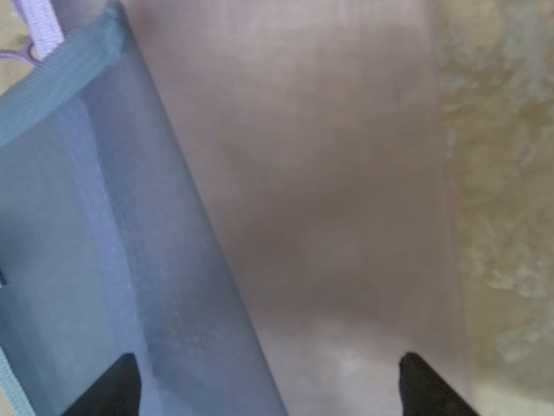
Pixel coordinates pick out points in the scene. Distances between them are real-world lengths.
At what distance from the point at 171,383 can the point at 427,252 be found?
101 millimetres

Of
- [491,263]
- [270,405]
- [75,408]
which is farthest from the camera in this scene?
[270,405]

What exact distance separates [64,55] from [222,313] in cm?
9.7

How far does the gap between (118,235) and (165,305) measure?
0.029 meters

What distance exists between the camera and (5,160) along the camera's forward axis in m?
0.120

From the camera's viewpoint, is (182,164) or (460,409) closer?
(460,409)

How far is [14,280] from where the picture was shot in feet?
0.432

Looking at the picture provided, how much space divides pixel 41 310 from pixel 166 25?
11.4cm

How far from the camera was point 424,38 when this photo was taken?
0.299 feet

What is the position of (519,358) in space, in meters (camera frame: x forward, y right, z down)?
(0.107, 0.074, 0.043)

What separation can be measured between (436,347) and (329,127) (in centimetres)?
7.4

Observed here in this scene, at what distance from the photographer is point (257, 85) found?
10.0 cm

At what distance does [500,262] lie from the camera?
0.101 meters

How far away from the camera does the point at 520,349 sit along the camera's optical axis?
0.106 m

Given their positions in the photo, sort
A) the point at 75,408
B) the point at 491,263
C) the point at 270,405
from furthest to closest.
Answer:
1. the point at 270,405
2. the point at 491,263
3. the point at 75,408

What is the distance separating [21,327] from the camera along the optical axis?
0.136m

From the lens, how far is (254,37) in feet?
0.319

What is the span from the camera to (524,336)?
0.105 meters

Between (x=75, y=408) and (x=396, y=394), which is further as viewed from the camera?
(x=396, y=394)

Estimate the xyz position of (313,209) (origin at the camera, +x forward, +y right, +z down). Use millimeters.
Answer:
(106, 12, 0)

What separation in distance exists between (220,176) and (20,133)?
0.077 metres

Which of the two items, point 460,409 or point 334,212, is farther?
point 334,212

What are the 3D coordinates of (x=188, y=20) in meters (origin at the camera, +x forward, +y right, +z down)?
(0.099, -0.028, -0.055)
